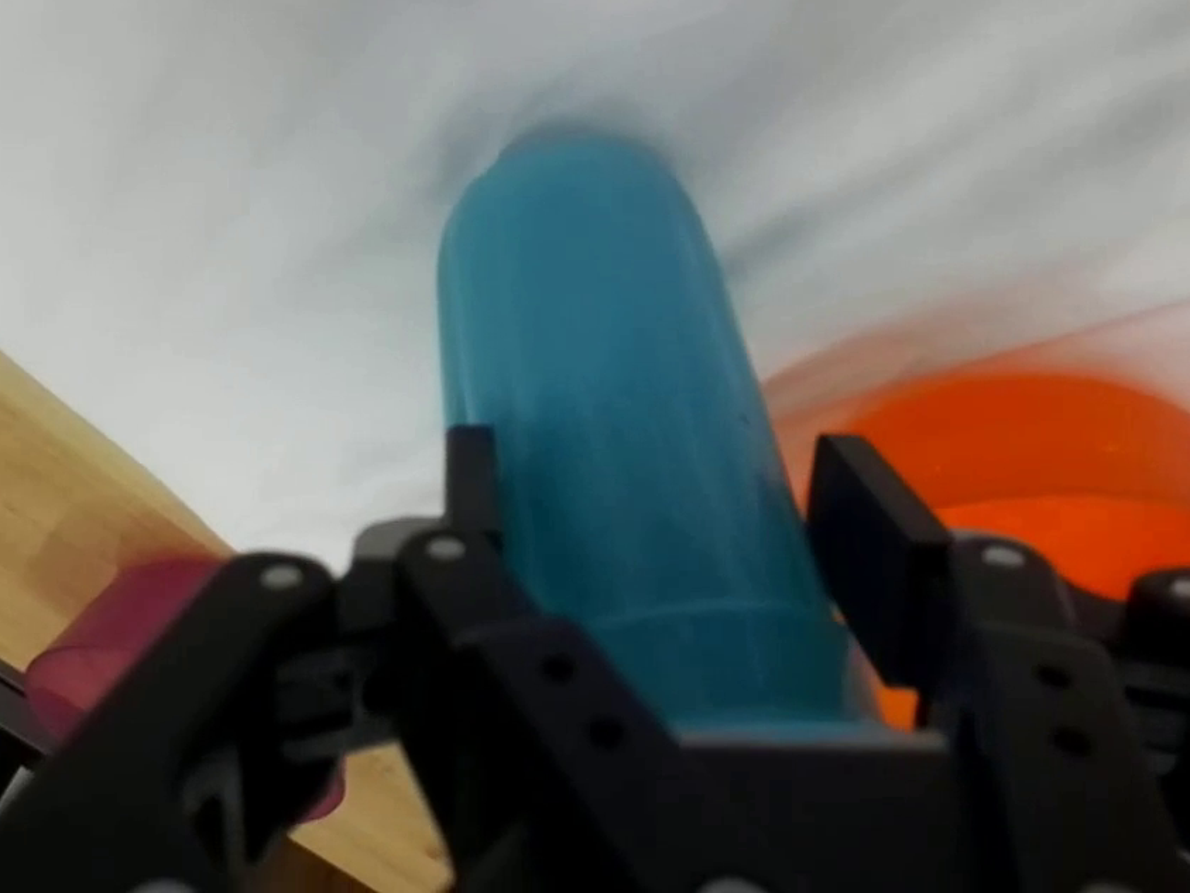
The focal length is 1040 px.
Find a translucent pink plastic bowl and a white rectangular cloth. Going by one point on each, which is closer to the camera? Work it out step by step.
Translucent pink plastic bowl: at (76, 669), depth ~ 35.5 cm
White rectangular cloth: at (146, 92), depth ~ 23.6 cm
Comparison: 23.6 < 35.5
Answer: white rectangular cloth
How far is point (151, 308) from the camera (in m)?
0.28
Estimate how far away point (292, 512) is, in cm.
33.6
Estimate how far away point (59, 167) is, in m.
0.26
